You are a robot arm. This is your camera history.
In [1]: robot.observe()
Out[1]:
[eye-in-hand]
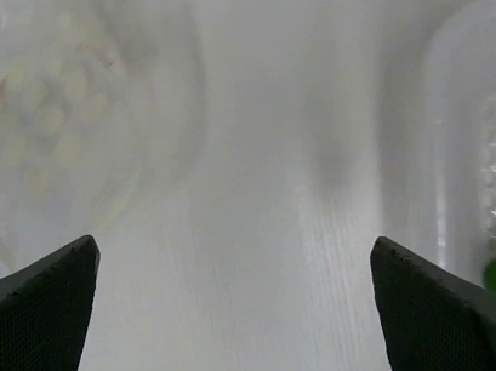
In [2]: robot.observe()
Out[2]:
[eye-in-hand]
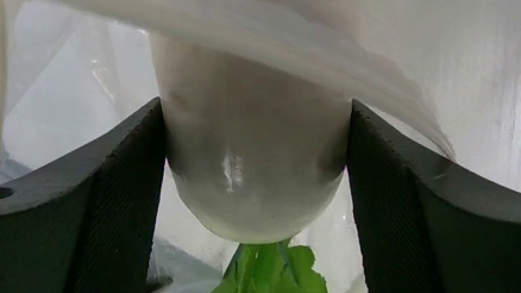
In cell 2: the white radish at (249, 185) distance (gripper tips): 1 inch
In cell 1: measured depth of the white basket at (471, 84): 13 inches
